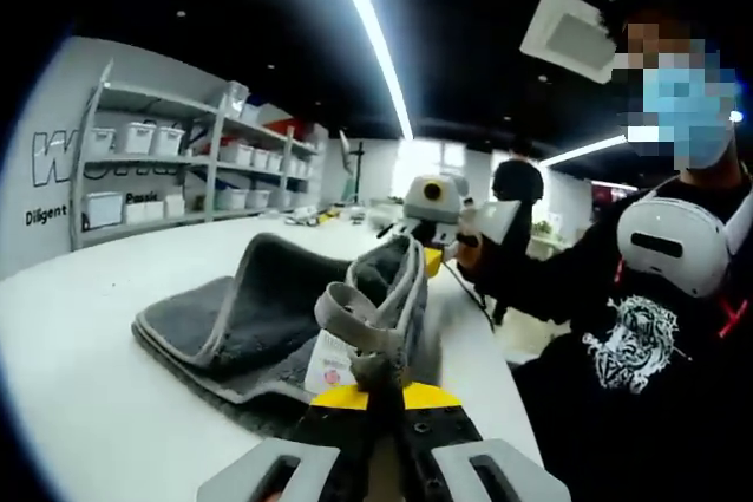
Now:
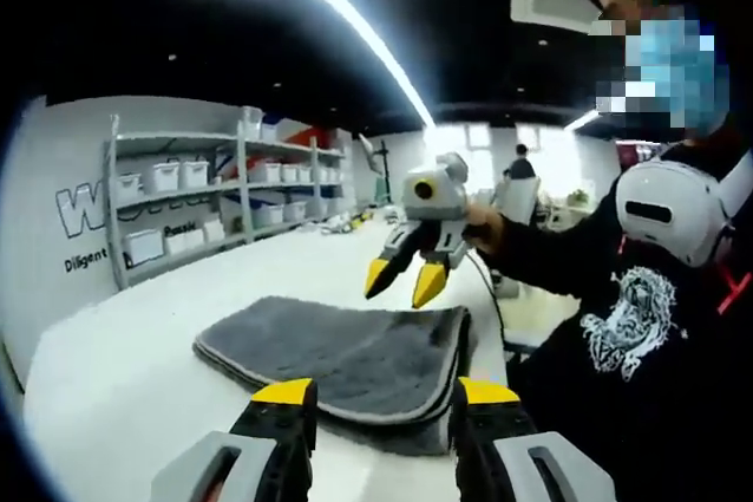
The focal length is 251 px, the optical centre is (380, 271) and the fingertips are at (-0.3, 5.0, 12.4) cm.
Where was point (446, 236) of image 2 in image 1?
[441, 235]
